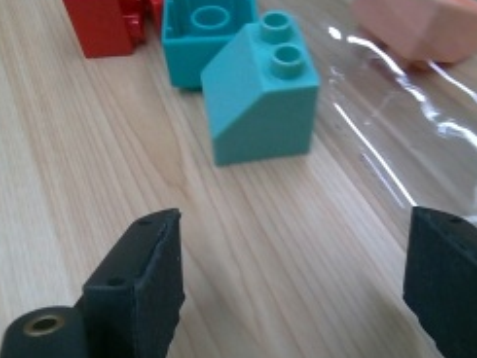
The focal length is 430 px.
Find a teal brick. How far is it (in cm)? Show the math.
Pixel: (259, 76)
Endpoints: (252, 24), (271, 157)
Size in the image = sqrt((271 - 252)^2 + (157 - 24)^2) = 134 px
Physical size: about 4.0 cm
Distance = focal length * physical size / size in the image = 430 * 4.0 / 134 = 12.8 cm
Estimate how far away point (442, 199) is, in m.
0.130
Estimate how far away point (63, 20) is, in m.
0.180
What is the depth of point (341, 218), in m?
0.126
